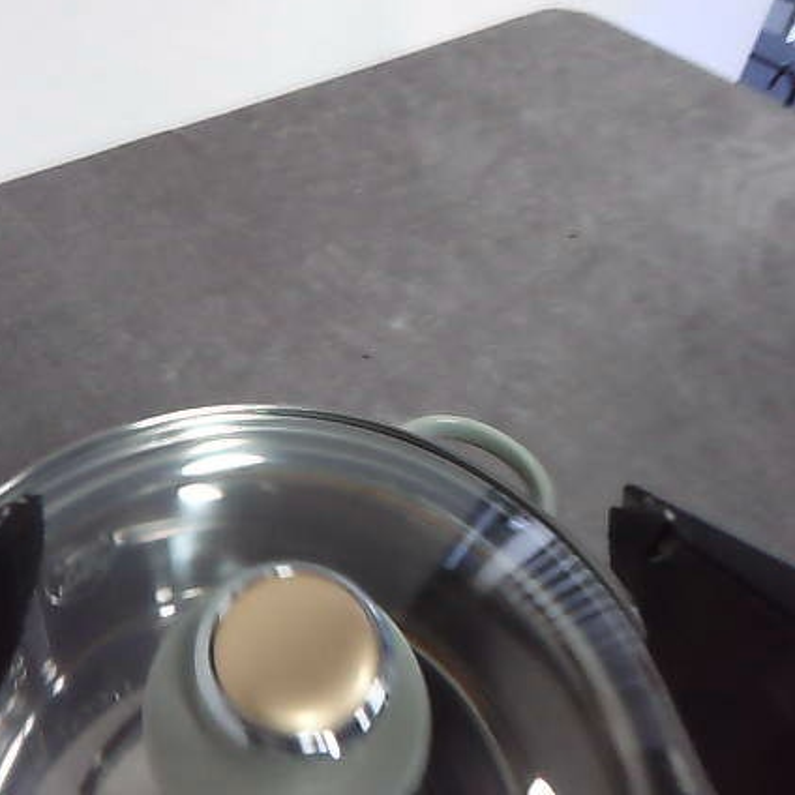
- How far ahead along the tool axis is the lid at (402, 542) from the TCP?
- 15.4 cm
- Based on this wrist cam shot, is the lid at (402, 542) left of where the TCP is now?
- No
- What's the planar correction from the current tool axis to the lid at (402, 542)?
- 2.6 cm right, 10.6 cm down
